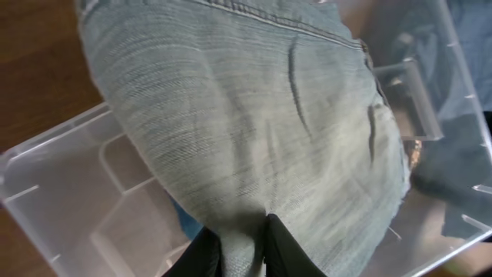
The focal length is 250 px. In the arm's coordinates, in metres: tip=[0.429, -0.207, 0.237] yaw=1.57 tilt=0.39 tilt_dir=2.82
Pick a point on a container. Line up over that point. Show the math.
Container: at (86, 199)
Spot straight below the gripper: (224, 148)
Error right in the image ≈ -0.180 m
Error up in the image ≈ -0.066 m
Image right, in the arm's axes = (cos(yaw), sin(yaw)) = (cos(1.57), sin(1.57)) = (0.001, 1.000)
Image up, in the arm's axes = (-sin(yaw), cos(yaw)) = (-1.000, 0.001)
Move = error right × image right + error up × image up = -0.180 × (0.001, 1.000) + (-0.066) × (-1.000, 0.001) = (0.066, -0.180) m
Target = tip + move = (0.429, -0.207) + (0.066, -0.180) = (0.495, -0.387) m
Distance to move = √(0.066² + (-0.180)²) = 0.192 m
Already lined up (within 0.02 m)? 0.192 ≥ 0.02, so no
